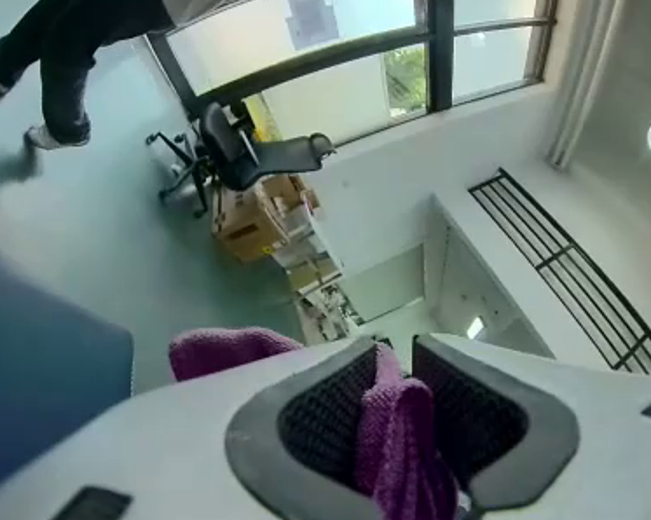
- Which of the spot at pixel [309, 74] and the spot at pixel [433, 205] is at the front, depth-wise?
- The spot at pixel [309, 74].
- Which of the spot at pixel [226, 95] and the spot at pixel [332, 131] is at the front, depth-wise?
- The spot at pixel [226, 95].
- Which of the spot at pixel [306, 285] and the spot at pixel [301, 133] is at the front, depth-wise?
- The spot at pixel [301, 133].
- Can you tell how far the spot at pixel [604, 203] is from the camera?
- 219 cm.
